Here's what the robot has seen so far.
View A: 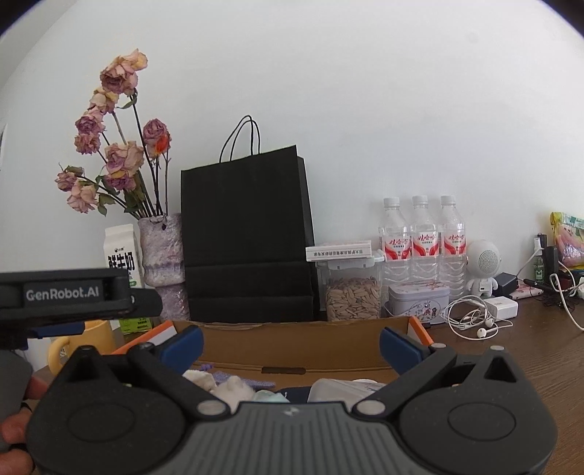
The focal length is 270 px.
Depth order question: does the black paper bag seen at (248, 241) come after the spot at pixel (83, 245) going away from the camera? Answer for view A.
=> nope
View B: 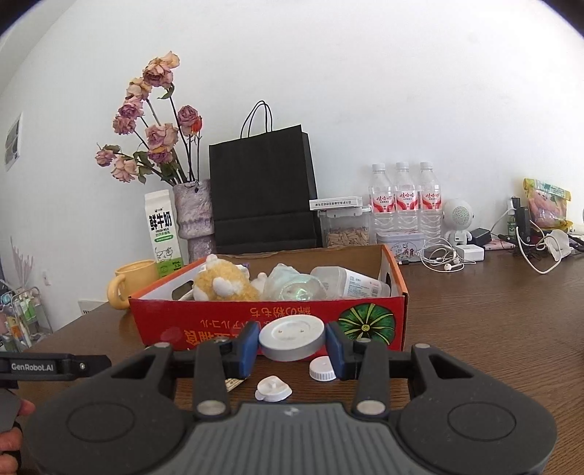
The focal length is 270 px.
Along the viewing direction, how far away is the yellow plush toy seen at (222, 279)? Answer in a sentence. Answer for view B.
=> The distance from the camera to the yellow plush toy seen at (222, 279) comes out to 26.7 centimetres.
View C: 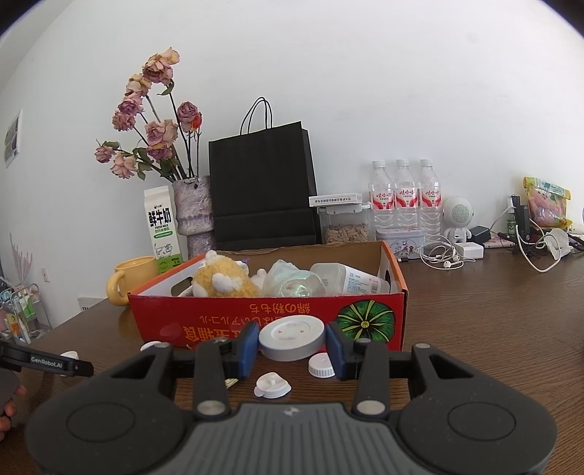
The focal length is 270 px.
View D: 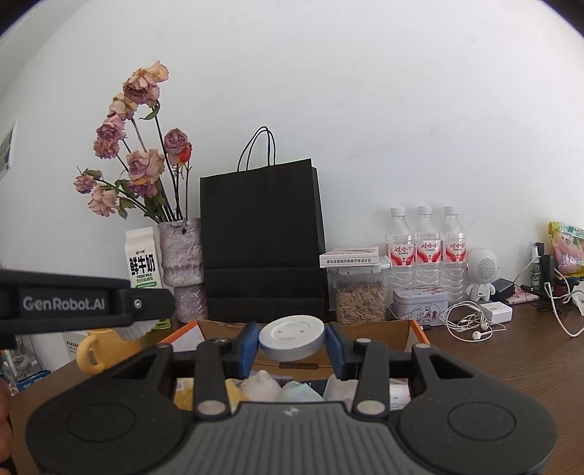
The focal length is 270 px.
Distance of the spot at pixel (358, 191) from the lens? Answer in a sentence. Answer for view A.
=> The z-distance from the camera to the spot at pixel (358, 191) is 53.9 centimetres.
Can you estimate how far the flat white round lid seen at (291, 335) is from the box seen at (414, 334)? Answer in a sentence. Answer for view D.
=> The straight-line distance between the box seen at (414, 334) and the flat white round lid seen at (291, 335) is 24.3 centimetres.
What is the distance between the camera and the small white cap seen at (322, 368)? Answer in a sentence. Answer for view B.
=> Relative to the camera, the small white cap seen at (322, 368) sits at a depth of 23.5 centimetres.
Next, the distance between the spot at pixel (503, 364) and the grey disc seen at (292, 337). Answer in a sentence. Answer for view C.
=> As the crow flies, the spot at pixel (503, 364) to the grey disc seen at (292, 337) is 22.1 centimetres.
